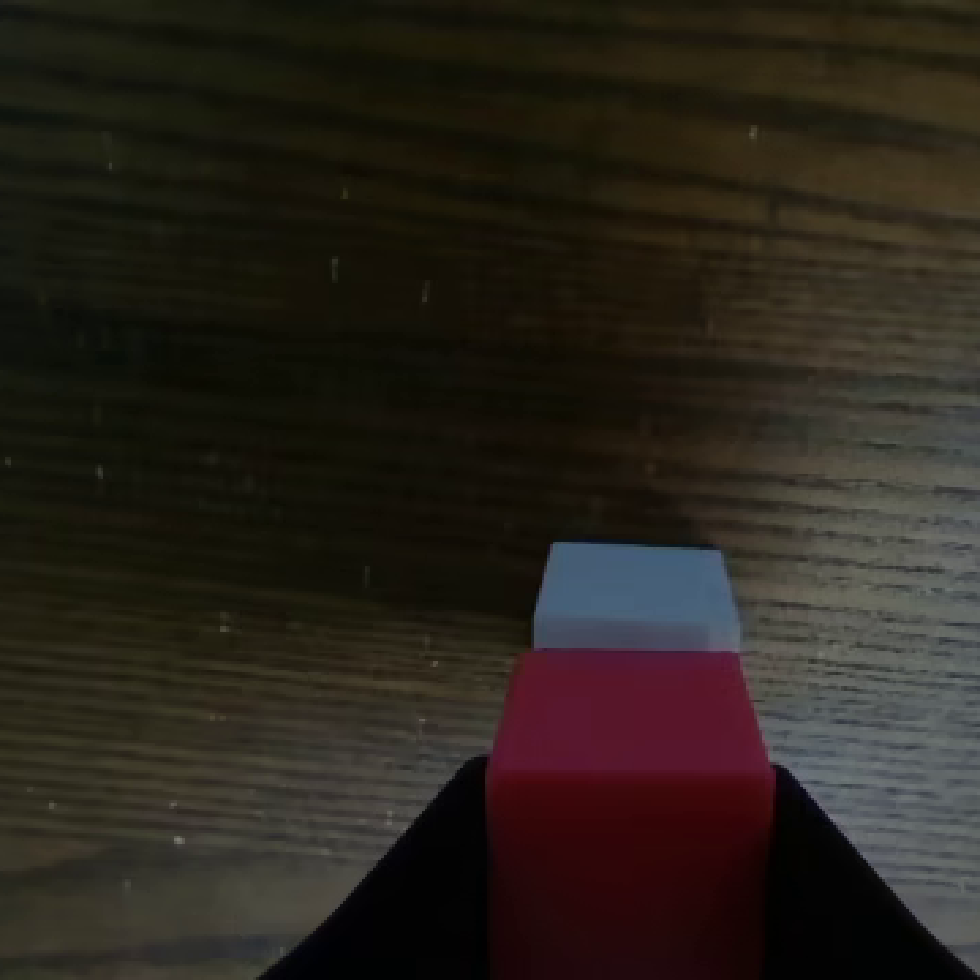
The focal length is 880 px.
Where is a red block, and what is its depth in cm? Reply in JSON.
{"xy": [630, 774], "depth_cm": 7.8}
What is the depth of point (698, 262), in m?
0.12
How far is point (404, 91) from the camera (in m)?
0.12
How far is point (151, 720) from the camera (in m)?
0.14
